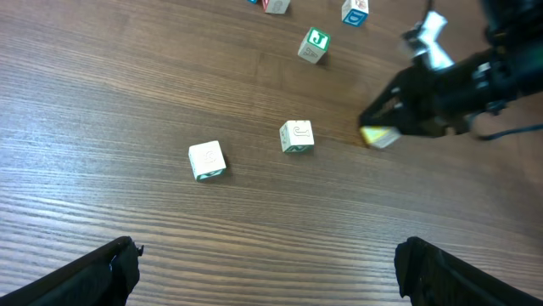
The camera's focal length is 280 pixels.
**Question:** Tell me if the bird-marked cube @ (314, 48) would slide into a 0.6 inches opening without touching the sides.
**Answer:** No

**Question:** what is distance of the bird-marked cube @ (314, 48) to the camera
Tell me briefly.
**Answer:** Estimated at 14.4 inches.

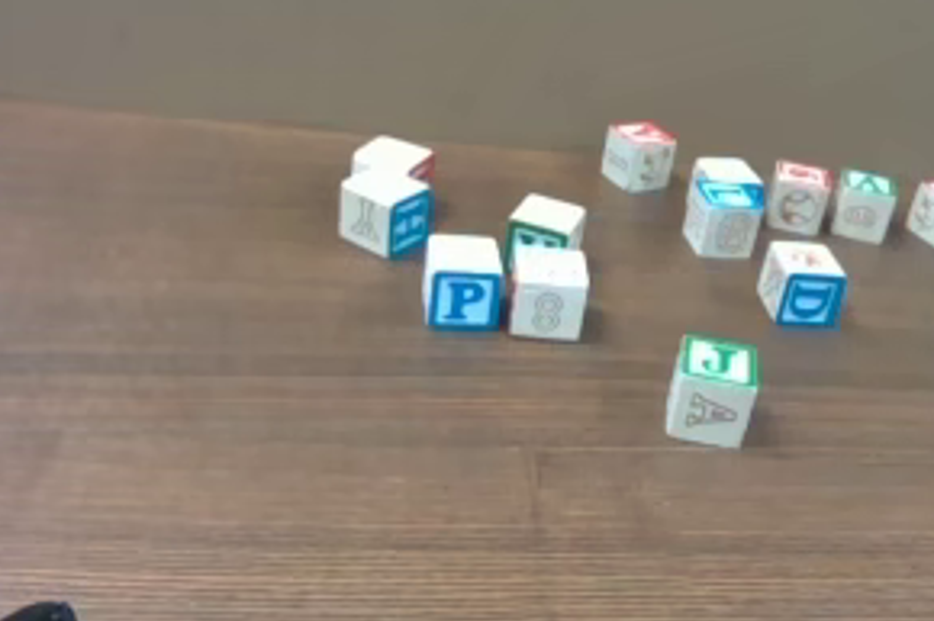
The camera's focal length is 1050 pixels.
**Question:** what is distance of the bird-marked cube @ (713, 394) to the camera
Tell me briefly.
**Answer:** Estimated at 15.7 inches.

